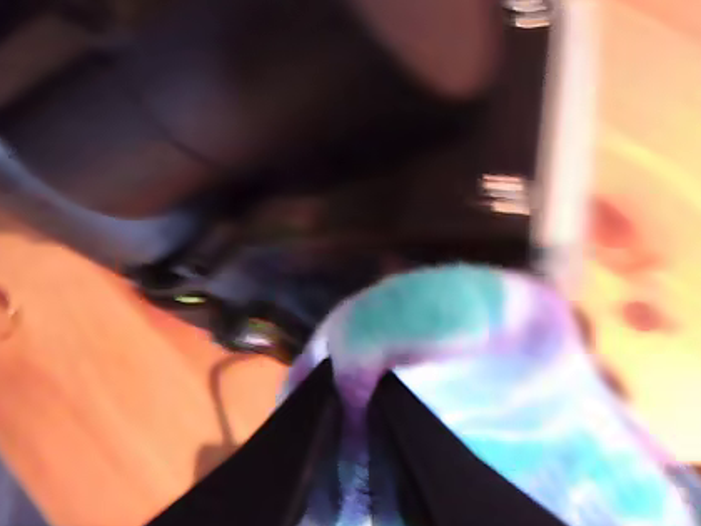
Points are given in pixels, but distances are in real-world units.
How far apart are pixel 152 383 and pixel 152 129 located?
0.23 m

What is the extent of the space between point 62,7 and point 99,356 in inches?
10.23

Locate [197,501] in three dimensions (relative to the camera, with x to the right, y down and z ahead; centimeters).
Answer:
(-1.7, 2.6, 8.6)

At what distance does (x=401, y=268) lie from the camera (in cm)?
15.1

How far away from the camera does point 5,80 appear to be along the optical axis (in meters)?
0.12

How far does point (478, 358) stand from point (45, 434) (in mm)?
268

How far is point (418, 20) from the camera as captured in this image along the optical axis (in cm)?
11.2

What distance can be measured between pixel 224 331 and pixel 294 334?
0.68 inches

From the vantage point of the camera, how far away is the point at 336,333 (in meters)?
0.12

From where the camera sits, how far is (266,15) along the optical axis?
0.10 m

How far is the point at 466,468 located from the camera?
0.09 meters

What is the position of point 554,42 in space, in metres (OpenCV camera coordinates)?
(0.041, -0.044, 0.149)

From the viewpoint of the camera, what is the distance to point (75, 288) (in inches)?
13.85

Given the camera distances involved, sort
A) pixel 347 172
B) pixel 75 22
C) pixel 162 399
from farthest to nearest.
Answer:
pixel 162 399, pixel 347 172, pixel 75 22

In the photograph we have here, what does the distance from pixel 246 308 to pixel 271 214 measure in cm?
3.0

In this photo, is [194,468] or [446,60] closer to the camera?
[446,60]

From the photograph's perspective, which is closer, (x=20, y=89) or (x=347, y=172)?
(x=20, y=89)

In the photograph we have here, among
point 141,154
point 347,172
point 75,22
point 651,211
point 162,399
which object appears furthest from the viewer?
point 162,399

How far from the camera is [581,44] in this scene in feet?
0.50

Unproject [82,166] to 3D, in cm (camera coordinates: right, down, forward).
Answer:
(-4.7, -1.7, 13.1)

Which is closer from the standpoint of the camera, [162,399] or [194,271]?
[194,271]

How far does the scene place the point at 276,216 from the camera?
161 millimetres

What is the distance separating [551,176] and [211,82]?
0.06m
